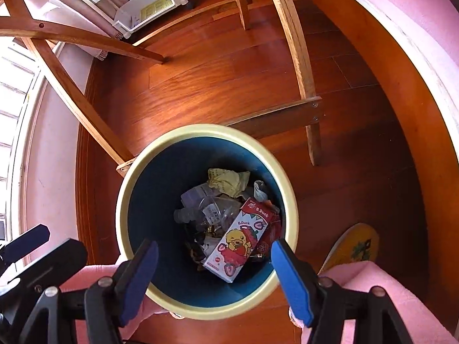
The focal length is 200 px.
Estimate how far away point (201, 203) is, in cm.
36.8
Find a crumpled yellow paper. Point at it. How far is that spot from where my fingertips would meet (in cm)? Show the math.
Where the fingertips would meet: pixel (216, 244), depth ≈ 12.9 cm
Crumpled yellow paper: pixel (225, 181), depth ≈ 35.5 cm
Ahead = object depth - fingertip depth = 35.5 - 12.9 = 22.6 cm
Right of the fingertips ≈ 1.8 cm
Down from the fingertips ≈ -5.0 cm
Total distance = √(ahead² + right² + down²) = √(22.6² + 1.8² + (-5.0)²) = 23.2 cm
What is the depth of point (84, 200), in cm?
59.5
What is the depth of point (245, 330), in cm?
41.3
